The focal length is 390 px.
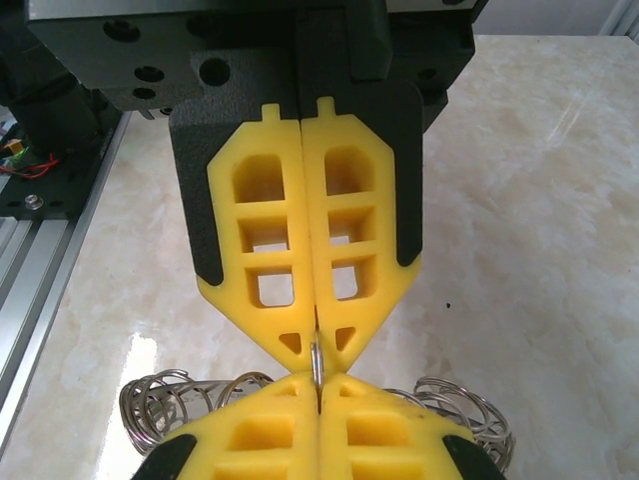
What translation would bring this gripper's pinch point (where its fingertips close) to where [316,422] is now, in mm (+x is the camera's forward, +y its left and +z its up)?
(-25, 1, 4)

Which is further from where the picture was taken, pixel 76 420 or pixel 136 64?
pixel 76 420

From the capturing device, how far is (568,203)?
37.7 centimetres

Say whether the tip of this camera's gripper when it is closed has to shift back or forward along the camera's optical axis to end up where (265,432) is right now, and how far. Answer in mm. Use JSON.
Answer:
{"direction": "back", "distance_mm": 21}

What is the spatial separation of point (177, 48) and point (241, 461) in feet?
0.27

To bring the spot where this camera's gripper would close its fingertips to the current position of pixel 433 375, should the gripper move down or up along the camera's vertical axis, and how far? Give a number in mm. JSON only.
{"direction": "down", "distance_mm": 55}

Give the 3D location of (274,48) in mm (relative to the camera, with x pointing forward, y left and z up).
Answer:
(82, 10, 41)

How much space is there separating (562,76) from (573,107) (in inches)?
2.91

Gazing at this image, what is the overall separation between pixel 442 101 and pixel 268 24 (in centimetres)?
6.6

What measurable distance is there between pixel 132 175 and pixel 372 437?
0.37m

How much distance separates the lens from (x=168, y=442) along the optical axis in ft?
0.21

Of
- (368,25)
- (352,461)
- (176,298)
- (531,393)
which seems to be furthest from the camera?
(176,298)

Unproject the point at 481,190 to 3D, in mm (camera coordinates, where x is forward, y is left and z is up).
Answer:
(383, -158, 52)

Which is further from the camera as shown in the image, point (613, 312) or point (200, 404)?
point (613, 312)

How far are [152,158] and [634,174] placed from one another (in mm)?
498

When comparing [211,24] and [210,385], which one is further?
[210,385]

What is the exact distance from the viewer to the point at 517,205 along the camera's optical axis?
0.37 meters

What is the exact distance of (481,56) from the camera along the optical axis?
1.798ft

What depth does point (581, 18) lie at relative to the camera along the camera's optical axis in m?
0.63

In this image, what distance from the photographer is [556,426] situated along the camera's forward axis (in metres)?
0.25

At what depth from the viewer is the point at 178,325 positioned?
28.4 cm

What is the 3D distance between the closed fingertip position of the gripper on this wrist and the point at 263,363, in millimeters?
186

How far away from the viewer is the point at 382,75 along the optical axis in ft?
0.27

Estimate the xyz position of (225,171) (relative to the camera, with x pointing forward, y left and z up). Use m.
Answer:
(0.082, 0.020, 0.015)

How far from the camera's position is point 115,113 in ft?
1.37

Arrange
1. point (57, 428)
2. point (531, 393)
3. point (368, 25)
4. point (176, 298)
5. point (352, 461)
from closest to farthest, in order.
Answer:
point (352, 461), point (368, 25), point (57, 428), point (531, 393), point (176, 298)

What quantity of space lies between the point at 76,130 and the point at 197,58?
34.9 centimetres
